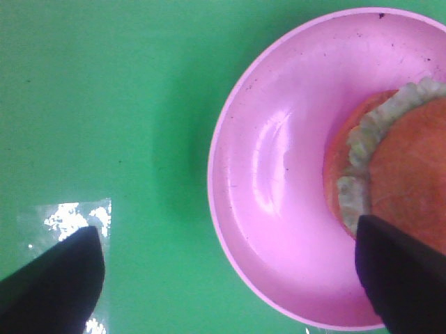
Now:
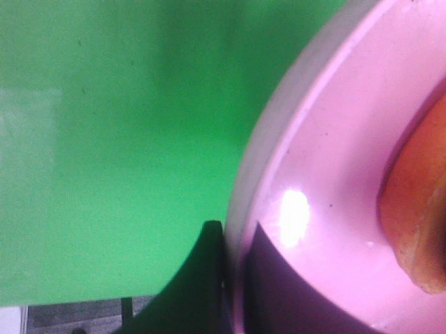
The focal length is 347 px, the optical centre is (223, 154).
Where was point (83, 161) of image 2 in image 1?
[119, 265]
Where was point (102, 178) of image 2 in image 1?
[136, 277]
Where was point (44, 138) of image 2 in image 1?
hidden
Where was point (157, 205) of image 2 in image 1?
[184, 298]
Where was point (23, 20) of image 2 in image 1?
[71, 172]
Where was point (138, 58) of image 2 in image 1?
[150, 182]
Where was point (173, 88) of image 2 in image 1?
[181, 198]
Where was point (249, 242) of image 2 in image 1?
moved
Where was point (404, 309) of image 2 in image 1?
out of view
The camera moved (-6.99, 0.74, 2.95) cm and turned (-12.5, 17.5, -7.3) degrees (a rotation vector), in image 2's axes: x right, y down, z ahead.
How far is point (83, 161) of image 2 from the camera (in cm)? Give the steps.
Match in image 1: (119, 265)
Lens distortion: small
Without the rotation = (119, 265) rotated by (12.5, -17.5, 7.3) degrees = (-15, 174)
Parallax in x = -15 − 83 = -98 px
Pixels from centre = -15 − 223 = -238 px
Depth = (focal length × move right − pixels from centre × move ahead) / parallax = (347 × (-6.99) − (-238) × 2.95) / (-98) = (-2425.53 − (-702.1)) / (-98) = -1723.43 / (-98) = 17.6 cm
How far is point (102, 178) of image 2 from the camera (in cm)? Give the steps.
Match in image 1: (136, 277)
Lens distortion: small
Without the rotation = (136, 277) rotated by (12.5, -17.5, 7.3) degrees = (6, 187)
Parallax in x = 6 − 102 = -96 px
Pixels from centre = 6 − 223 = -217 px
Depth = (focal length × move right − pixels from centre × move ahead) / parallax = (347 × (-6.99) − (-217) × 2.95) / (-96) = (-2425.53 − (-640.15)) / (-96) = -1785.38 / (-96) = 18.6 cm
